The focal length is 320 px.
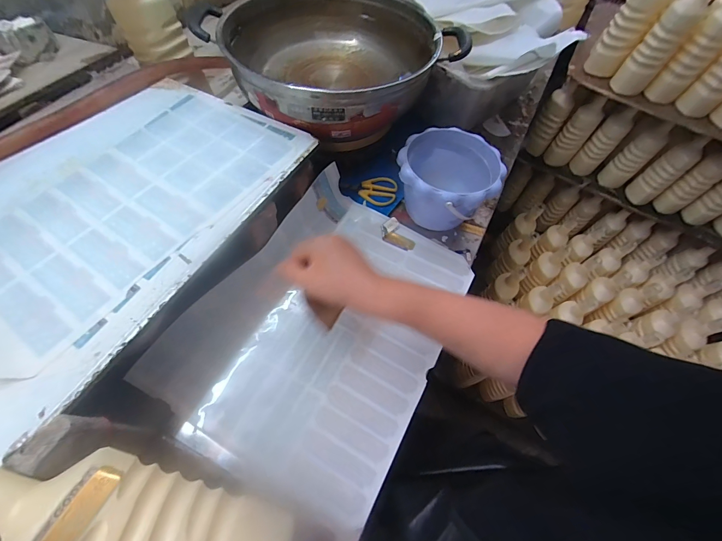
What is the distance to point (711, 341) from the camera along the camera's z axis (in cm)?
88.7

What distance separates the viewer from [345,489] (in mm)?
363

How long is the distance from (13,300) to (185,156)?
0.804 ft

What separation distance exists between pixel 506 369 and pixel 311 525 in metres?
0.26

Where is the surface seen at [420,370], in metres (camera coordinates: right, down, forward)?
(0.080, 0.134, 0.435)

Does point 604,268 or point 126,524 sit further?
point 604,268

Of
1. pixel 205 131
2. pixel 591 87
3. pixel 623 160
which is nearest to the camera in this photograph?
pixel 205 131

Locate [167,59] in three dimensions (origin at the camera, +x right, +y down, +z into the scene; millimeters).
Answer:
(-329, -359, 551)

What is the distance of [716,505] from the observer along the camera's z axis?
241 millimetres

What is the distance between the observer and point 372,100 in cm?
43.6

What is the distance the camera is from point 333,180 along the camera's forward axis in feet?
1.71

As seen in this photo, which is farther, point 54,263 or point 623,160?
point 623,160

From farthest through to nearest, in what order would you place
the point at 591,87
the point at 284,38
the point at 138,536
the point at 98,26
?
the point at 591,87 → the point at 98,26 → the point at 284,38 → the point at 138,536

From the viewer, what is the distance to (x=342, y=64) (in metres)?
0.56

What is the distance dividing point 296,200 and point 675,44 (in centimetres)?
90.1

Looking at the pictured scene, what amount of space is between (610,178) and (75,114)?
1.33 meters

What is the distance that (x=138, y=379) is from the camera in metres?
0.40

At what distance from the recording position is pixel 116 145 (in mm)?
451

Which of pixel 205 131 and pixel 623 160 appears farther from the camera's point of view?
pixel 623 160

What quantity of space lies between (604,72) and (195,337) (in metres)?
1.08

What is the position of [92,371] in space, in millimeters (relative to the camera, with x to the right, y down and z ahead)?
(-247, 93, 298)

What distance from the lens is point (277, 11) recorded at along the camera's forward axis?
544 mm

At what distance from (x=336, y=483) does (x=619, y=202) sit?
1204 mm
